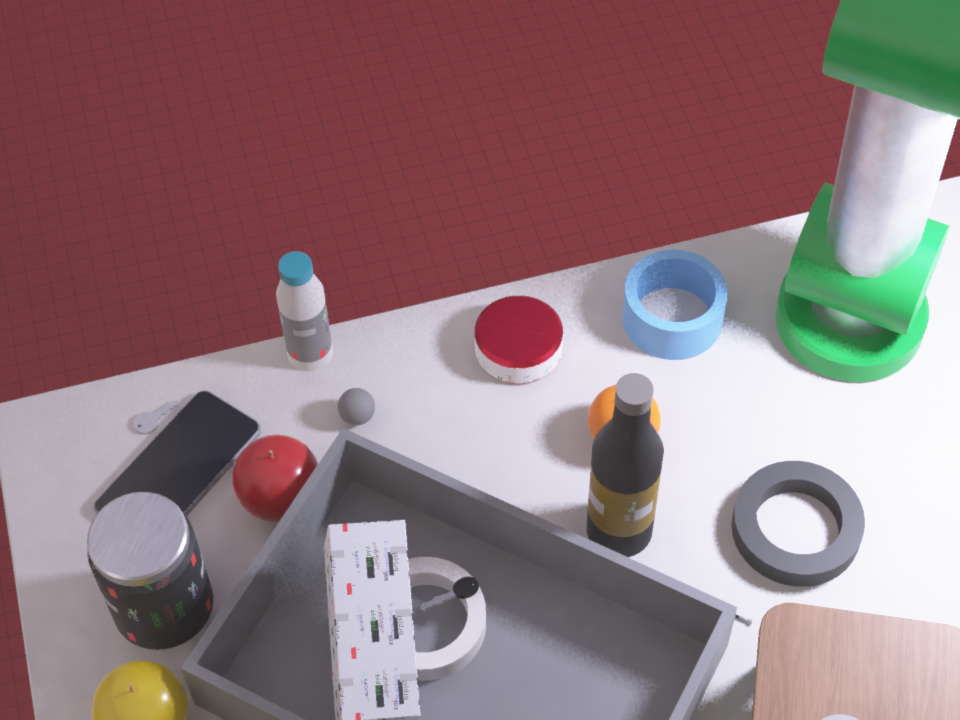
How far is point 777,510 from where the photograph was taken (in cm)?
155.8

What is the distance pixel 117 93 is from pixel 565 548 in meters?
1.723

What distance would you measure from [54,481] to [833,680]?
724mm

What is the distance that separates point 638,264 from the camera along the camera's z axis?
165.8 cm

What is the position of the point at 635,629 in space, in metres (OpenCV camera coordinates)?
(0.135, 0.234, 1.491)

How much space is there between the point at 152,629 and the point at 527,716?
325mm

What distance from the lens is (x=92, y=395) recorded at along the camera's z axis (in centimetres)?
164.0

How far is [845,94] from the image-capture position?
290.0 centimetres

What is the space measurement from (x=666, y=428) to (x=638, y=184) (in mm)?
1240

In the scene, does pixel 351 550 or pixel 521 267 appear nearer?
pixel 351 550

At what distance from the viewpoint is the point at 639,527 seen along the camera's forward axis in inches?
58.77

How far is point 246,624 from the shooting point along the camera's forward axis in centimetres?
147.3

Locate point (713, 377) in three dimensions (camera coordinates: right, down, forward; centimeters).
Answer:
(22.3, 1.7, 164.1)

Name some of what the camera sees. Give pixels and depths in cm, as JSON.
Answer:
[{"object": "bottle", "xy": [625, 471], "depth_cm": 141.4}]

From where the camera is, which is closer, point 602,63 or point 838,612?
point 838,612

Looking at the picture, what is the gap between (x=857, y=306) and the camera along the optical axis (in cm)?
156.0

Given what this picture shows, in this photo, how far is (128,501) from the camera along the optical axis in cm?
142.1

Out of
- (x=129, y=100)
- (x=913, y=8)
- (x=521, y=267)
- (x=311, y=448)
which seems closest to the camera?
(x=913, y=8)
